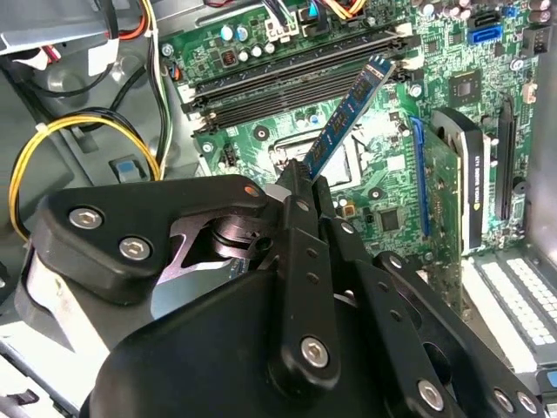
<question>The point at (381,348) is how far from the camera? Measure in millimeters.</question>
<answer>~76 millimeters.</answer>
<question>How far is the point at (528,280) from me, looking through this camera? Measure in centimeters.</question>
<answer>~28.1 centimeters.</answer>
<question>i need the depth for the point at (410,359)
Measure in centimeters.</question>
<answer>~7.4 centimeters.</answer>
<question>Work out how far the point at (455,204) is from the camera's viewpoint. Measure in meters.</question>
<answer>~0.210 meters.</answer>
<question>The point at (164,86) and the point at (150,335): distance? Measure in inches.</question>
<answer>~8.8 inches.</answer>
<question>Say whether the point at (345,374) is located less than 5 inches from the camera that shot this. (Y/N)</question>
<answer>Y.</answer>
